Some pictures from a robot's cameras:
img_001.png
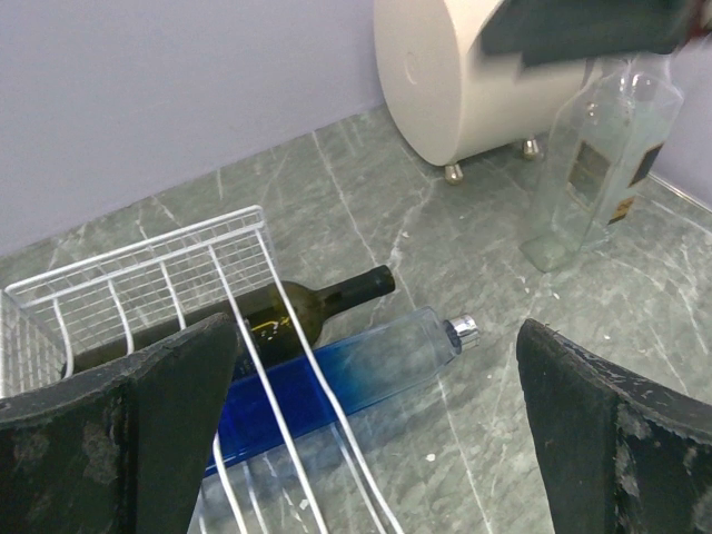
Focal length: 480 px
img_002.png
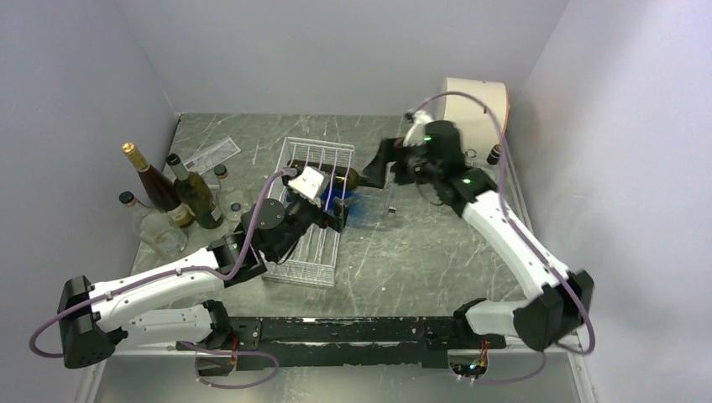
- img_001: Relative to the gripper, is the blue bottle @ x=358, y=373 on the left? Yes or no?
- Yes
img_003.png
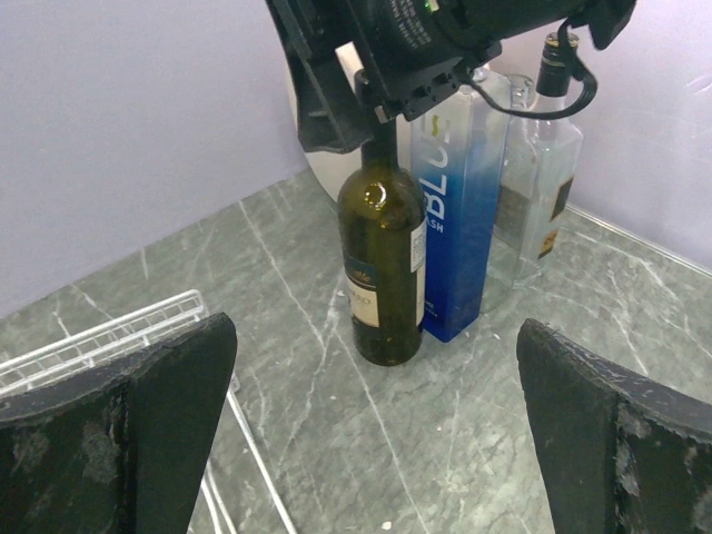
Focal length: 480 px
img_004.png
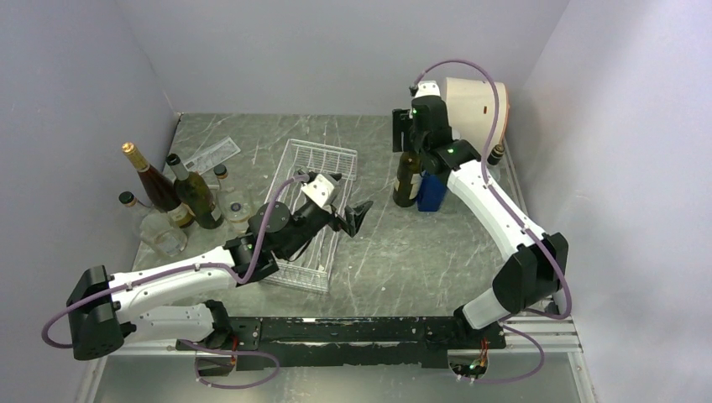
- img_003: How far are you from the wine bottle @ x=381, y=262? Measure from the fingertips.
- roughly 24.9 centimetres
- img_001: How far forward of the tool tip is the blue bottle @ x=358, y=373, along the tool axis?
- Looks like 10.1 centimetres.
